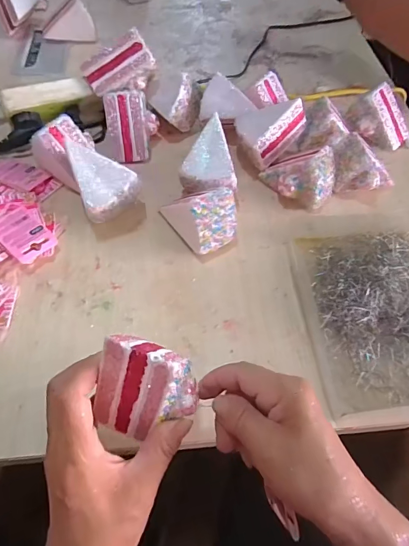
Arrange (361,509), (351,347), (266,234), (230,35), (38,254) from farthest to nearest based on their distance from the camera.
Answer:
(230,35), (266,234), (38,254), (351,347), (361,509)

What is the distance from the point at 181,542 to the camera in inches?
28.58

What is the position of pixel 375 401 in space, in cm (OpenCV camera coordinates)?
(15.9, 11.8, 35.9)

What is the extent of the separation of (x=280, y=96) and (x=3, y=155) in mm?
396

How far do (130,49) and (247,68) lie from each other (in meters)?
0.279

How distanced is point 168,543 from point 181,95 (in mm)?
760

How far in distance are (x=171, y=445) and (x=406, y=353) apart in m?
0.254

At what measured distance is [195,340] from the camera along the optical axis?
1.263 feet

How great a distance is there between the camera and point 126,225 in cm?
46.1

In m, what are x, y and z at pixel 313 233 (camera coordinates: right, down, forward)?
(0.131, -0.048, 0.459)

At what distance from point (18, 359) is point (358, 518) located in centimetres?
30.5

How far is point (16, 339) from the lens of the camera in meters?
0.377

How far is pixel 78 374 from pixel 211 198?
0.225 meters

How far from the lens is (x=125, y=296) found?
1.334ft

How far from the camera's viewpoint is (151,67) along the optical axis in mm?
503

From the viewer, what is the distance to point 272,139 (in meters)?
0.480

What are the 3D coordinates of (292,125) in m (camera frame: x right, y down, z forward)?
(0.115, -0.193, 0.493)

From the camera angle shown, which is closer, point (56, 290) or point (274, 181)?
point (56, 290)

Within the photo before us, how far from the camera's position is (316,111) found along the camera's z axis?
1.687 ft

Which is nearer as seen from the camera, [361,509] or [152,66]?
[361,509]

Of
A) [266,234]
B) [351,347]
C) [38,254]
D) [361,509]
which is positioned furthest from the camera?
[266,234]

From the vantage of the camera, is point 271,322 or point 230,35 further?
point 230,35

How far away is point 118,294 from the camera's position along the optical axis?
1.338 feet
